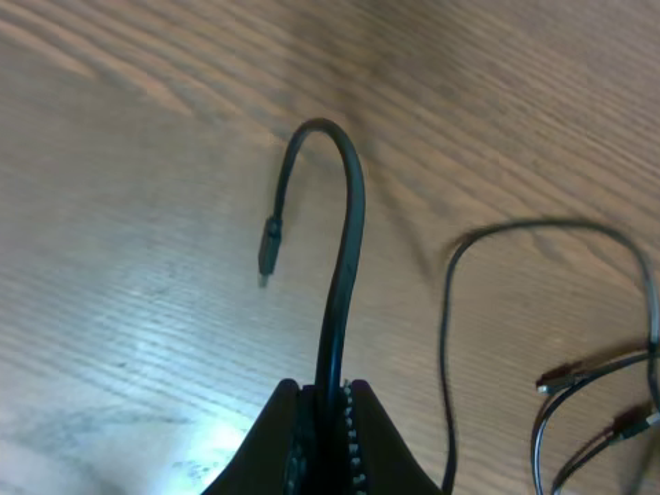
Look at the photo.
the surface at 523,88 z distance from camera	0.305 m
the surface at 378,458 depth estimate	0.063 m
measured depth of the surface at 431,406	0.314 m
